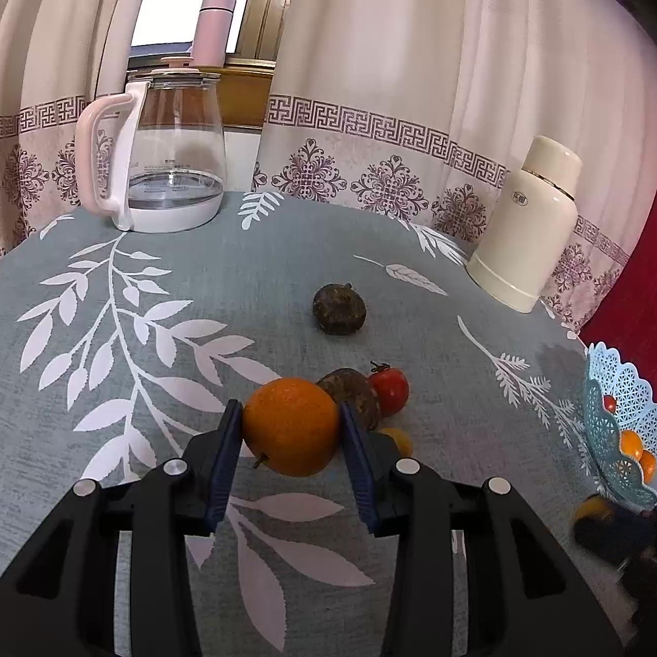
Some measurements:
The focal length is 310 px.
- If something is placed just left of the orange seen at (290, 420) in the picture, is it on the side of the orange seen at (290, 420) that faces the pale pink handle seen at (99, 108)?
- yes
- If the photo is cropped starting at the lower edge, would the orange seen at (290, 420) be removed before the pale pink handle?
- yes
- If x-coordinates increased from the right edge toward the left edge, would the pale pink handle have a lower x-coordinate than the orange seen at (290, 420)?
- no
